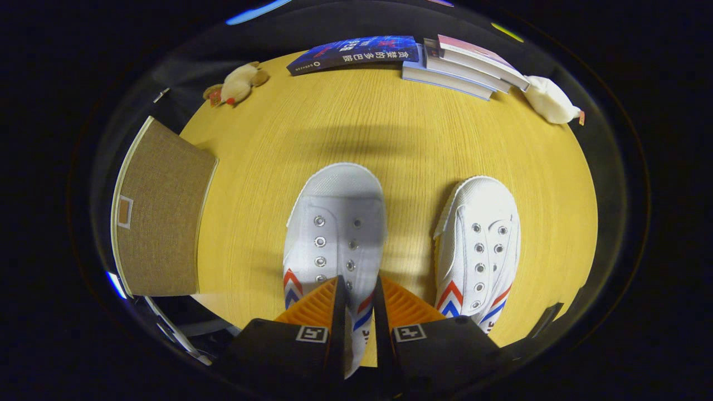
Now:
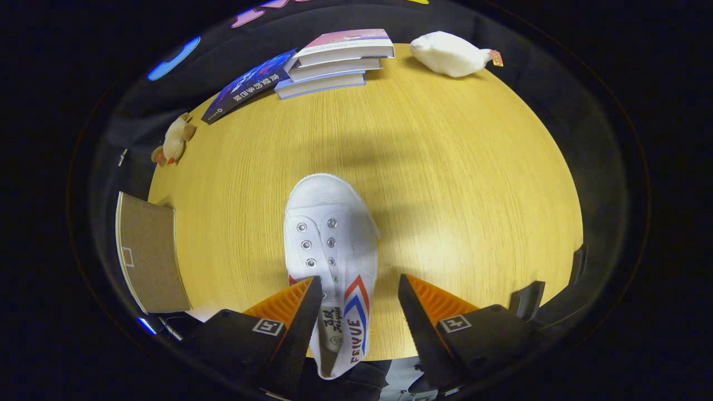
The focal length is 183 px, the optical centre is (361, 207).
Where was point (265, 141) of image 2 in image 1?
[393, 116]
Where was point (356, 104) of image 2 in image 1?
[487, 117]
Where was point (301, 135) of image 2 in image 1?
[440, 125]
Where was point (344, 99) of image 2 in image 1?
[475, 107]
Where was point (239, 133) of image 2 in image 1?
[348, 95]
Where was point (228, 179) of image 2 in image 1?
[330, 141]
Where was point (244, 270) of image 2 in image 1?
hidden
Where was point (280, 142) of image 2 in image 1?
[415, 123]
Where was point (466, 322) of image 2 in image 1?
on the gripper
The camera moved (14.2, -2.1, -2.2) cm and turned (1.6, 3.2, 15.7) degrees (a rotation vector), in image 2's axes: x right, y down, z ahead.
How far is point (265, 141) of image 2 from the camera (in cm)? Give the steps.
Same point in image 1: (393, 116)
Lens distortion: too large to triangulate
Depth by eye ≈ 24.3 cm
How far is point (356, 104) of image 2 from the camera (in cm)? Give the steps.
Same point in image 1: (487, 117)
Lens distortion: too large to triangulate
Depth by eye ≈ 23.6 cm
